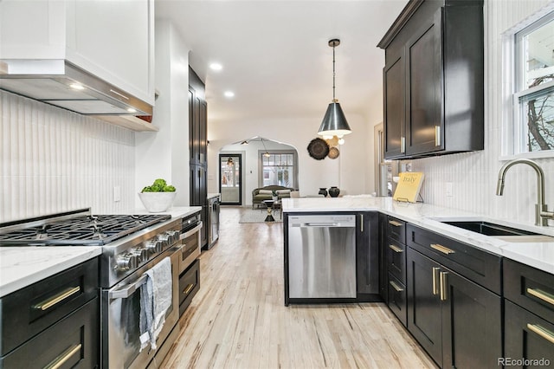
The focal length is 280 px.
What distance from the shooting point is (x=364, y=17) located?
2.93m

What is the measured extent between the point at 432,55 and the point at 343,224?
1.49 m

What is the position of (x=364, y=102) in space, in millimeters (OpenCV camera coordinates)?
(1981, -1845, 6332)

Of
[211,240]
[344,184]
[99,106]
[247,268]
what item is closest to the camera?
[99,106]

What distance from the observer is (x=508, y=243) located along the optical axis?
1158mm

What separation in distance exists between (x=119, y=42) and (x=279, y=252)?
11.6 ft

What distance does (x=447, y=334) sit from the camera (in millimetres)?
1498

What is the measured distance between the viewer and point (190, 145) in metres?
3.70

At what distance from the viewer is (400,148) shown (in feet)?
8.78

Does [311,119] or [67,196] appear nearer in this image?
[67,196]

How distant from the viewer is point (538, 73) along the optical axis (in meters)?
1.60

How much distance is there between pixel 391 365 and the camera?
5.70 ft

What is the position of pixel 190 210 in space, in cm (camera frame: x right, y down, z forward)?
(-75, 22, 246)

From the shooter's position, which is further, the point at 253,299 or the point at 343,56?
the point at 343,56

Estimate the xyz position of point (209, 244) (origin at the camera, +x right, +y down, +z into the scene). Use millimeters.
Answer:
(-1119, 1004, 4684)

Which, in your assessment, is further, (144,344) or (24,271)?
(144,344)

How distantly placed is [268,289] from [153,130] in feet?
6.43

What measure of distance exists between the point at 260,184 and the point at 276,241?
6717 mm

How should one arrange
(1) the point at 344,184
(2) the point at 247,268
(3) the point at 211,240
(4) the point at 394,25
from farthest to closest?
(1) the point at 344,184 → (3) the point at 211,240 → (2) the point at 247,268 → (4) the point at 394,25

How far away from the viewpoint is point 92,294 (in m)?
1.13

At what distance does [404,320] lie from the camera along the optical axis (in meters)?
2.05

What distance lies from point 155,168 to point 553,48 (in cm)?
295

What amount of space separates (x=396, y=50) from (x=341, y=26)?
72 cm
